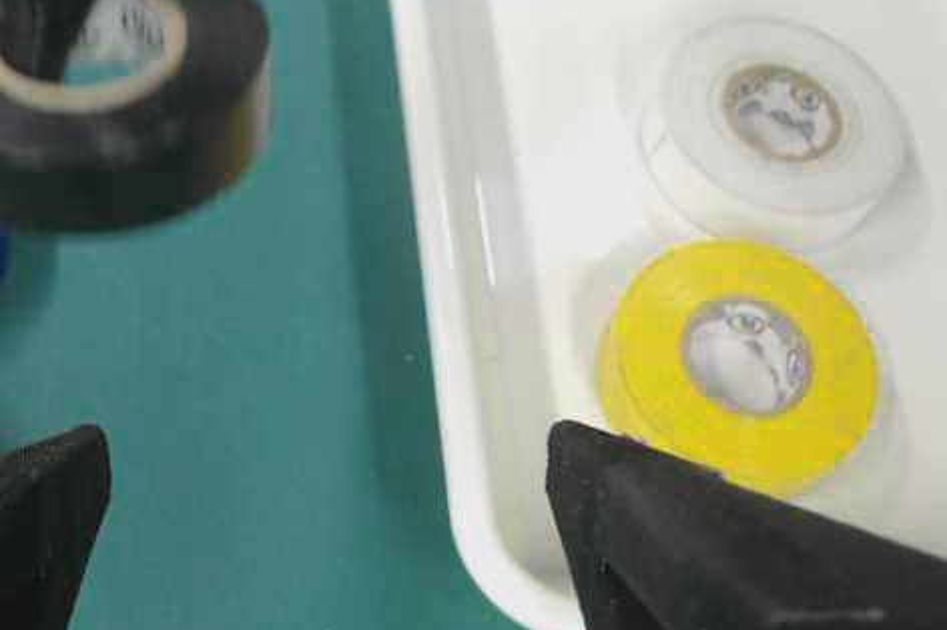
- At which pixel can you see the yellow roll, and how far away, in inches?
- (739, 368), 14.2 inches
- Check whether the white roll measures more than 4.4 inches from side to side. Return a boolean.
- False
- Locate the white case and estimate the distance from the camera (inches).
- (464, 318), 12.9 inches
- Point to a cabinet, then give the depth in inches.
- Can't see any cabinet
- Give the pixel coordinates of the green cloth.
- (275, 520)
